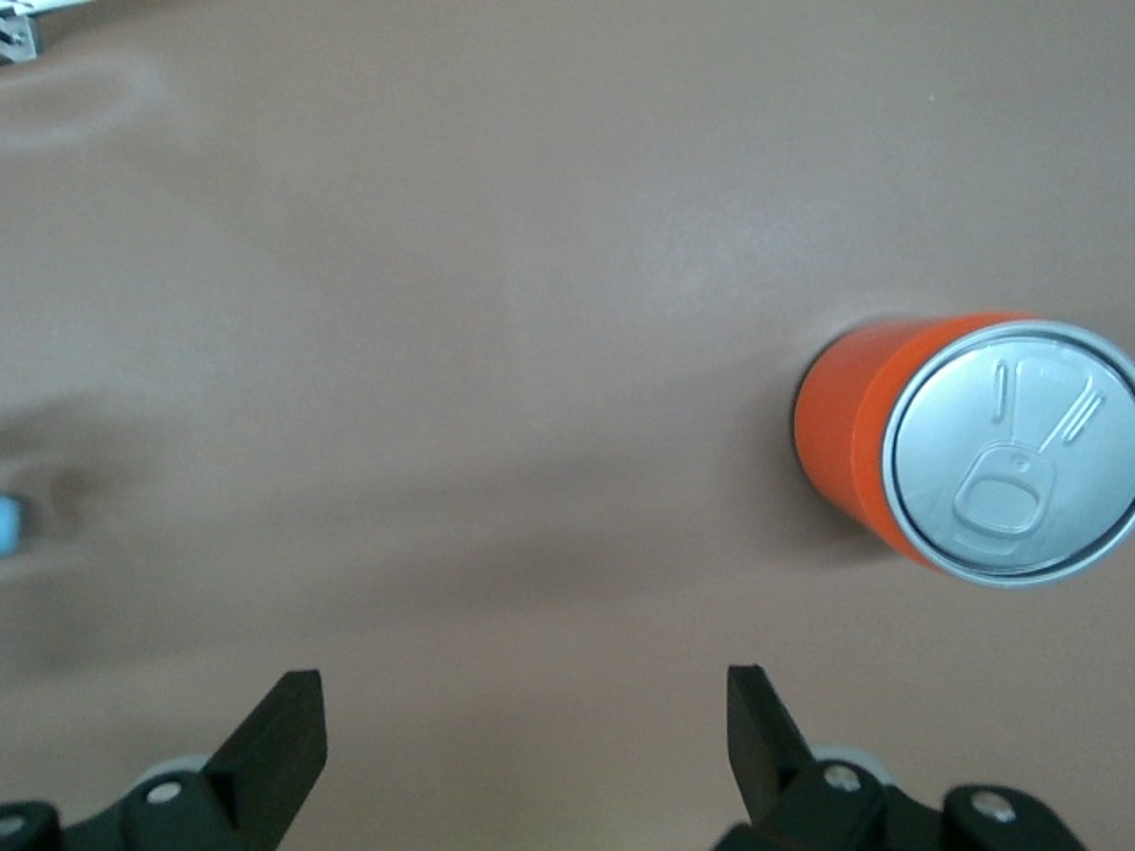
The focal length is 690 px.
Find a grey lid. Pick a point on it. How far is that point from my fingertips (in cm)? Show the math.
Where the fingertips would meet: pixel (526, 678), depth ≈ 16.4 cm
Grey lid: pixel (1011, 433), depth ≈ 41.9 cm
Forward = object depth - fingertip depth = 41.9 - 16.4 = 25.5 cm
Right of the fingertips ≈ 28.1 cm
Down from the fingertips ≈ -5.7 cm
Straight-line distance = √(forward² + right² + down²) = √(25.5² + 28.1² + (-5.7)²) = 38.4 cm
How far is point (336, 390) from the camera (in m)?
0.658
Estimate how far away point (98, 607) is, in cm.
71.5
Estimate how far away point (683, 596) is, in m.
0.655
